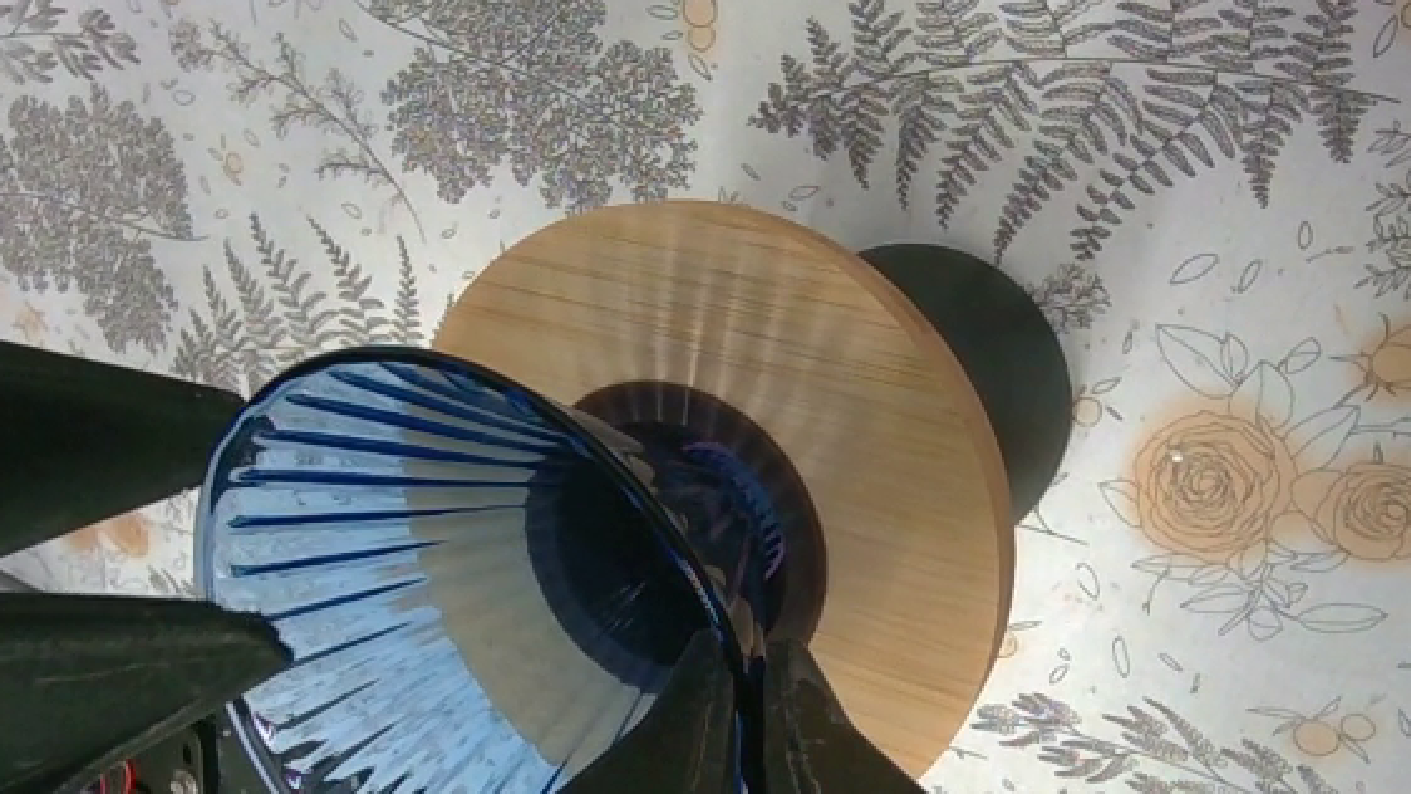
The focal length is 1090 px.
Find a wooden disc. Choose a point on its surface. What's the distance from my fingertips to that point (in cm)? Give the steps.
Where the fingertips would meet: pixel (752, 654), depth ~ 14.9 cm
Wooden disc: pixel (699, 295), depth ~ 17.8 cm
Forward = object depth - fingertip depth = 17.8 - 14.9 = 2.9 cm
Right of the fingertips ~ -0.9 cm
Down from the fingertips ~ -5.5 cm
Total distance = sqrt(forward**2 + right**2 + down**2) = sqrt(2.9**2 + (-0.9)**2 + (-5.5)**2) = 6.3 cm
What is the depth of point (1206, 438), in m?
0.288
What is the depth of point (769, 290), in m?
0.173
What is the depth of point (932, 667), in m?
0.181
